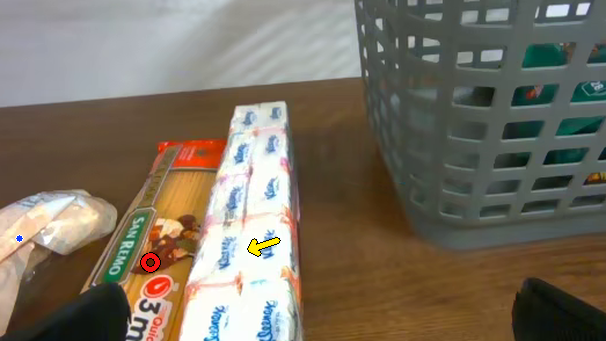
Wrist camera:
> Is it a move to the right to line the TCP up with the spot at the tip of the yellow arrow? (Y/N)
N
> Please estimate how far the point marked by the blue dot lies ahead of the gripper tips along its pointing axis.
14.3 cm
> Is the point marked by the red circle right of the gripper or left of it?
left
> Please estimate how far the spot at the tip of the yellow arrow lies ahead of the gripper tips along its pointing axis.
10.5 cm
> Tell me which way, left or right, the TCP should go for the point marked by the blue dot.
left
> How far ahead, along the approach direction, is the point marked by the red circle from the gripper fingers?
13.7 cm
